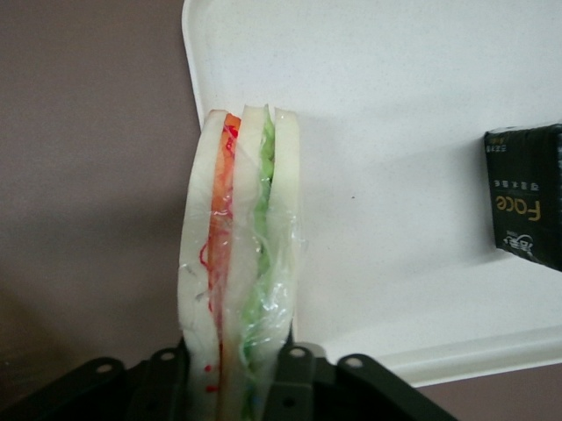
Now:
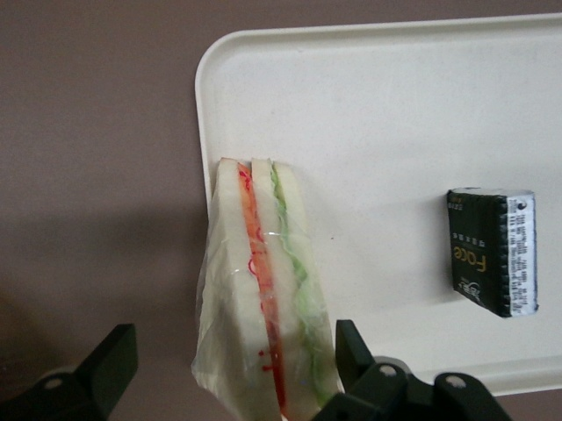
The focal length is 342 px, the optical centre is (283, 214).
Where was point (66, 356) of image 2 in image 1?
[70, 346]
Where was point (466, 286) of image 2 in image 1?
[514, 240]
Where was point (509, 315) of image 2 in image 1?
out of view
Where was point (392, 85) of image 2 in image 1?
[413, 11]
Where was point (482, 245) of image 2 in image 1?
[535, 188]
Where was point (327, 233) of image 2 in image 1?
[346, 192]
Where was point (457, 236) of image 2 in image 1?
[500, 183]
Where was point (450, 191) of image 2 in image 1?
[487, 133]
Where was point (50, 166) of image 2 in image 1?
[29, 137]
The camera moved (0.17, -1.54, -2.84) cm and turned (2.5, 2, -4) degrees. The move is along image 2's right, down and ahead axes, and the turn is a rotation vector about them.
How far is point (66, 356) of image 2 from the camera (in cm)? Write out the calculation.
In image 1: (70, 346)
Lens distortion: small
Corrected for the turn = (70, 346) rotated by (-2.5, -2, 4) degrees = (39, 350)
Disparity in x = 39 - 66 = -27 px
Pixels from centre = 39 - 283 = -244 px
Depth = (focal length × move right - pixels from centre × move ahead) / disparity = (342 × 0.17 - (-244) × (-2.84)) / (-27) = (58.14 - 692.96) / (-27) = -634.82 / (-27) = 23.5 cm
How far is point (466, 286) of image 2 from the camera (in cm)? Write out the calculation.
In image 1: (514, 240)
Lens distortion: small
Corrected for the turn = (514, 240) rotated by (-2.5, -2, 4) degrees = (495, 270)
Disparity in x = 495 - 466 = 29 px
Pixels from centre = 495 - 283 = 212 px
Depth = (focal length × move right - pixels from centre × move ahead) / disparity = (342 × 0.17 - 212 × (-2.84)) / 29 = (58.14 - (-602.08)) / 29 = 660.22 / 29 = 22.8 cm
